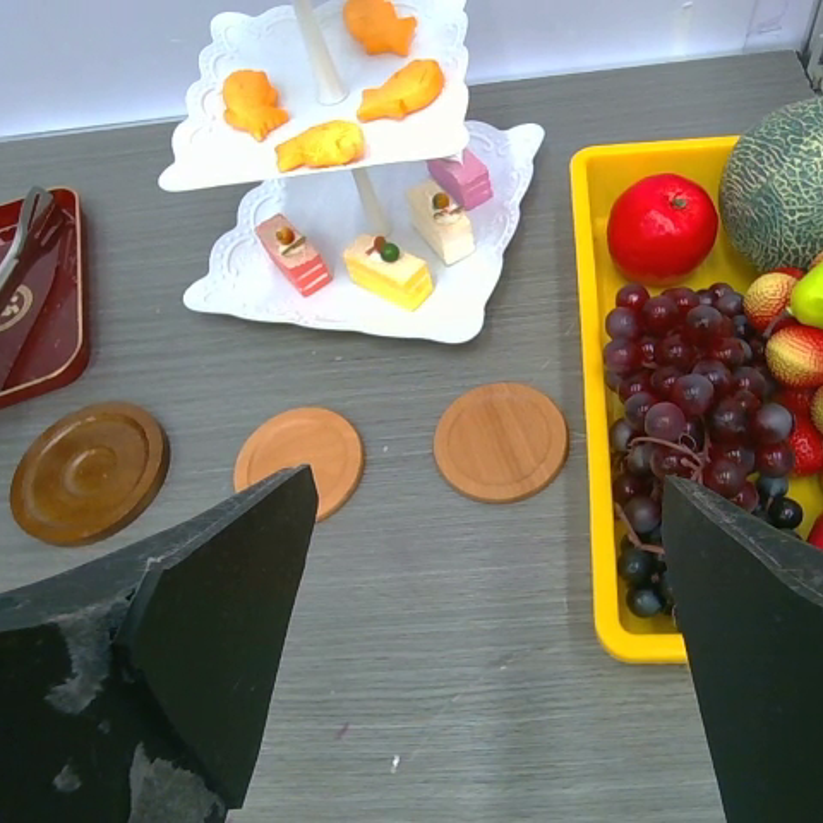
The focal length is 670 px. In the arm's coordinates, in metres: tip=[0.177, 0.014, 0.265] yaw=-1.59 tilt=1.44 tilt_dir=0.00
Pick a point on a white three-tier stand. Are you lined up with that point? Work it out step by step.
White three-tier stand: at (319, 69)
Where the gripper would land, going straight down: (556, 692)
Error right in the image ≈ -0.131 m
Error up in the image ≈ 0.356 m
Image right, in the arm's axes = (cos(yaw), sin(yaw)) = (cos(-1.59), sin(-1.59)) = (-0.019, -1.000)
Image up, in the arm's axes = (-sin(yaw), cos(yaw)) = (1.000, -0.019)
Move = error right · image right + error up · image up = -0.131 · (-0.019, -1.000) + 0.356 · (1.000, -0.019) = (0.358, 0.124) m
Goal = tip + move = (0.177, 0.014) + (0.358, 0.124) = (0.535, 0.138) m
Distance to move = √(0.358² + 0.124²) = 0.379 m
Lined up (within 0.02 m)? 0.379 ≥ 0.02, so no
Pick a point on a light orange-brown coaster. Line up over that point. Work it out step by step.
Light orange-brown coaster: at (316, 438)
Where the gripper would land, going straight down: (556, 692)
Error right in the image ≈ -0.158 m
Error up in the image ≈ 0.165 m
Image right, in the arm's axes = (cos(yaw), sin(yaw)) = (cos(-1.59), sin(-1.59)) = (-0.019, -1.000)
Image up, in the arm's axes = (-sin(yaw), cos(yaw)) = (1.000, -0.019)
Move = error right · image right + error up · image up = -0.158 · (-0.019, -1.000) + 0.165 · (1.000, -0.019) = (0.168, 0.155) m
Goal = tip + move = (0.177, 0.014) + (0.168, 0.155) = (0.345, 0.169) m
Distance to move = √(0.168² + 0.155²) = 0.229 m
Lined up before the move (within 0.02 m)? 0.229 ≥ 0.02, so no
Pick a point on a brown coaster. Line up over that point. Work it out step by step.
Brown coaster: at (503, 438)
Where the gripper would land, going straight down: (556, 692)
Error right in the image ≈ -0.029 m
Error up in the image ≈ 0.158 m
Image right, in the arm's axes = (cos(yaw), sin(yaw)) = (cos(-1.59), sin(-1.59)) = (-0.019, -1.000)
Image up, in the arm's axes = (-sin(yaw), cos(yaw)) = (1.000, -0.019)
Move = error right · image right + error up · image up = -0.029 · (-0.019, -1.000) + 0.158 · (1.000, -0.019) = (0.159, 0.026) m
Goal = tip + move = (0.177, 0.014) + (0.159, 0.026) = (0.336, 0.040) m
Distance to move = √(0.159² + 0.026²) = 0.161 m
Lined up before the move (within 0.02 m)? 0.161 ≥ 0.02, so no
